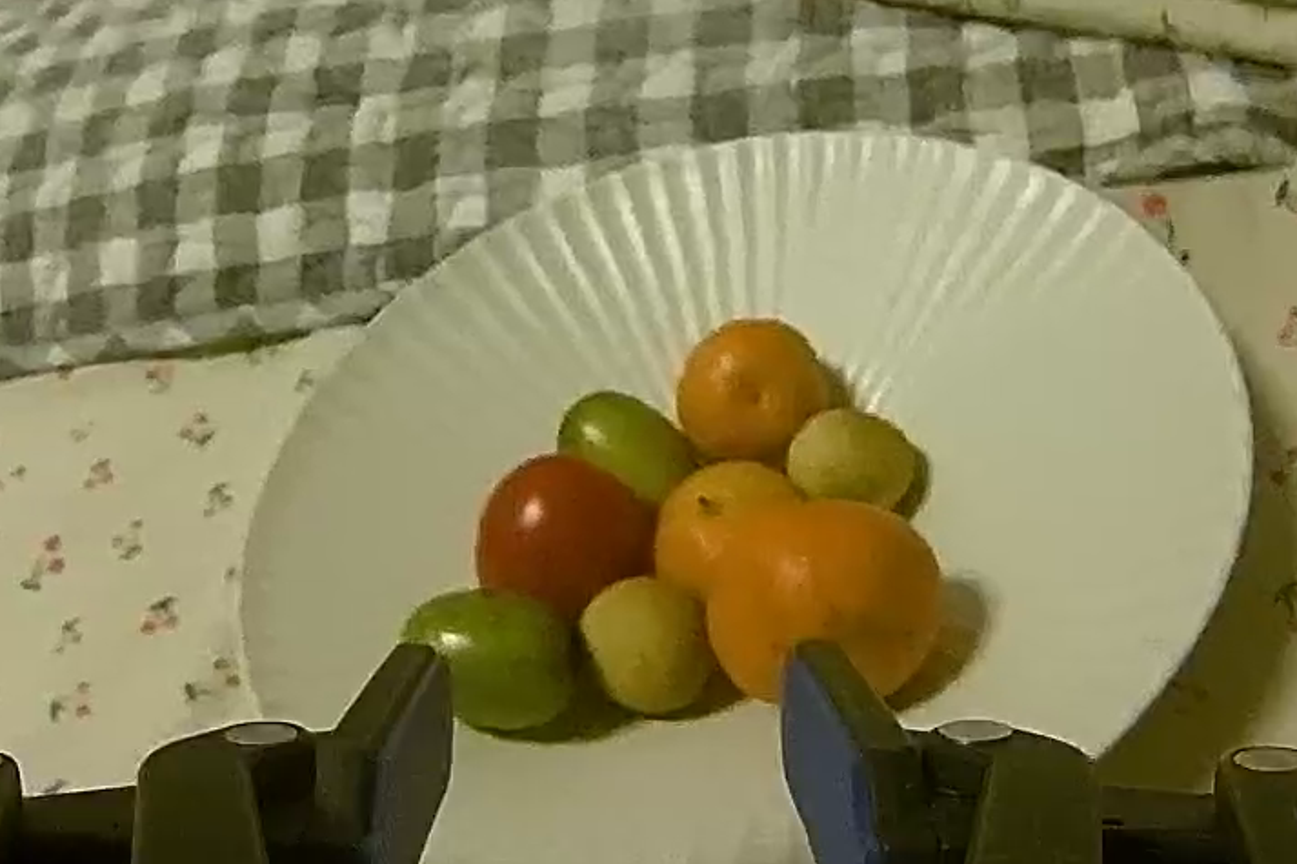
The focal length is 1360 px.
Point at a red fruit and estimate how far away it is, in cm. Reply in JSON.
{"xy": [570, 532], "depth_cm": 27.3}
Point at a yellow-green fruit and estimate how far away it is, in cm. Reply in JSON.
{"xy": [852, 457], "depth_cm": 28.4}
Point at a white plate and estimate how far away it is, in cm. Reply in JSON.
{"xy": [983, 301], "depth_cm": 30.5}
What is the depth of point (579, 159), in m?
0.38
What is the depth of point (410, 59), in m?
0.42
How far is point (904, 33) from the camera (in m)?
0.37
